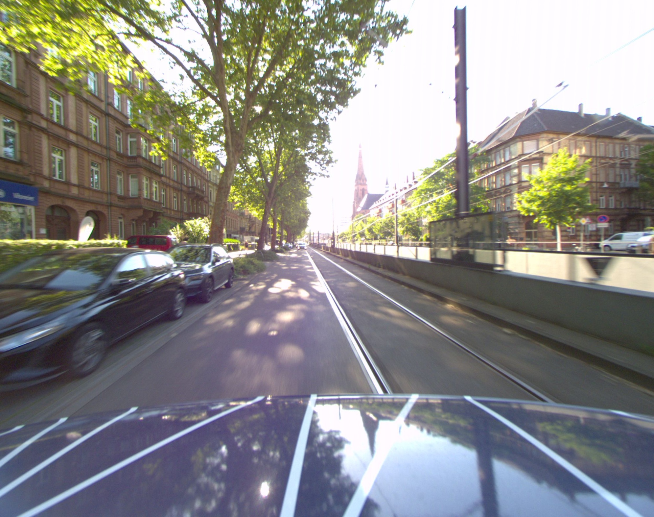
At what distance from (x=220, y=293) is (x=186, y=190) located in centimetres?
3546

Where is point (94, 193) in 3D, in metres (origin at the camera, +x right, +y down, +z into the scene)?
(-17.88, -5.01, 22.00)

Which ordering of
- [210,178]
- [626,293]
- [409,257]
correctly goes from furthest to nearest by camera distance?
[210,178] → [409,257] → [626,293]

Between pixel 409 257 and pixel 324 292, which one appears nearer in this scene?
pixel 324 292

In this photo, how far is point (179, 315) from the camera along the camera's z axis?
611 cm

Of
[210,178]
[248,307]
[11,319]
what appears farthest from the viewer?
[210,178]

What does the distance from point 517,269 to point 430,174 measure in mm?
37473

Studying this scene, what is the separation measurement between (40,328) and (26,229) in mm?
19921

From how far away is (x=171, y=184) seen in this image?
35389 millimetres

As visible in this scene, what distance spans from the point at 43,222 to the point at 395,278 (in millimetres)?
20854

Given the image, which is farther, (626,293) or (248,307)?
(626,293)

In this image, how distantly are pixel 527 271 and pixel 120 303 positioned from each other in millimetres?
17881

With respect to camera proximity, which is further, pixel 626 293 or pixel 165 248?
pixel 165 248

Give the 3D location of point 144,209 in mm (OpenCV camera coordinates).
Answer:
(-16928, -4518, 26760)

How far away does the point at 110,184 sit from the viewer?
77.7 feet

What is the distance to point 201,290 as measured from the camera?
288 inches

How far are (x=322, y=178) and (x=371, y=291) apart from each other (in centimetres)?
2352

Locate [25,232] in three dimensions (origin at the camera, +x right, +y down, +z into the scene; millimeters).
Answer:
(-17453, -1528, 16530)

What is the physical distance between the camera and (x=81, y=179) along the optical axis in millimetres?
20619

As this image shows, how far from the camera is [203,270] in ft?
25.3

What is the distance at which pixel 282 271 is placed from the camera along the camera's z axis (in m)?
16.6

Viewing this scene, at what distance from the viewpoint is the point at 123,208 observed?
25.3 metres

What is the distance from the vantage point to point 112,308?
3902mm
